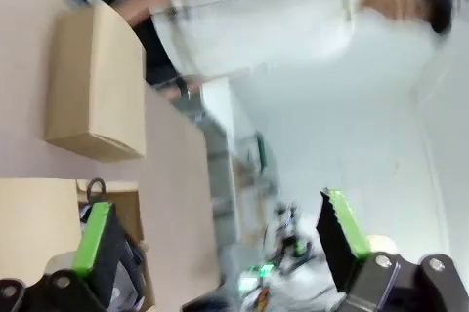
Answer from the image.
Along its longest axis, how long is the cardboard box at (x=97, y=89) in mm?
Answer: 267
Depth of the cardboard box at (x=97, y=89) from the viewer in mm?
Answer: 526
